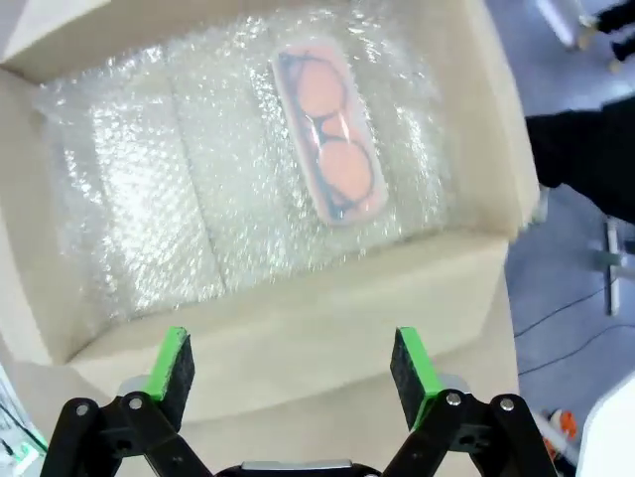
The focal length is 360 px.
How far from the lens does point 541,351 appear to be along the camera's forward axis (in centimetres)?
139.8

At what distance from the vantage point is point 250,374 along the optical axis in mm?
261

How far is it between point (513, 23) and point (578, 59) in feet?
1.377

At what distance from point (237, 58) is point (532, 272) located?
1.474 metres

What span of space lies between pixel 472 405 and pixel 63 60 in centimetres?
36.1

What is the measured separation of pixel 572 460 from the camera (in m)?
0.590

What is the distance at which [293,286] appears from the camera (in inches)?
10.89

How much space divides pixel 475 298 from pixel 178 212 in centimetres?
26.1

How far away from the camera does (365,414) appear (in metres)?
0.348

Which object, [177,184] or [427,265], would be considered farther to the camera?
[177,184]

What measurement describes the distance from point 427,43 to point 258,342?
27.4cm

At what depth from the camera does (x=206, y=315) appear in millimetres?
265

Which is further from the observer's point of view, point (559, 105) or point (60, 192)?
point (559, 105)

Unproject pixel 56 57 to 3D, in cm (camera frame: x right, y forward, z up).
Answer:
(-22.2, 21.4, 15.9)

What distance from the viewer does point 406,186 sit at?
308mm

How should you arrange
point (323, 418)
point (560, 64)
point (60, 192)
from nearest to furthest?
point (60, 192) → point (323, 418) → point (560, 64)

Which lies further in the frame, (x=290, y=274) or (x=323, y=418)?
(x=323, y=418)

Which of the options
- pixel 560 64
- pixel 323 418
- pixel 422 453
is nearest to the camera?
pixel 422 453

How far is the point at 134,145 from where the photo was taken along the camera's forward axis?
0.282 m

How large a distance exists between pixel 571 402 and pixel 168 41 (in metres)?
2.224

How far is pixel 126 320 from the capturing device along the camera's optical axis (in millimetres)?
296

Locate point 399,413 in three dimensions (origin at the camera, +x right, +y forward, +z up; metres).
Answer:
(0.088, 0.353, -0.182)

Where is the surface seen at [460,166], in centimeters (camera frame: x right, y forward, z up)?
(12.2, 28.5, 6.7)
